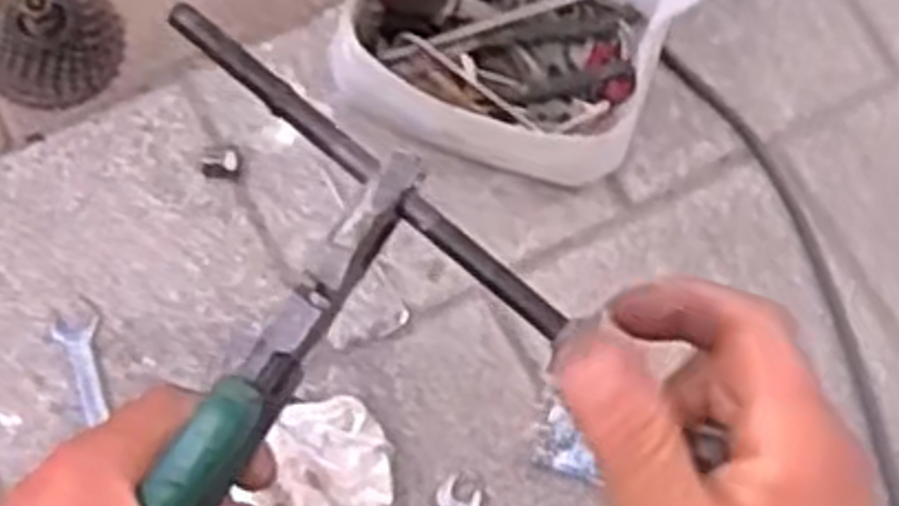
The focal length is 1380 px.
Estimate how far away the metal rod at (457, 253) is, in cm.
43.4
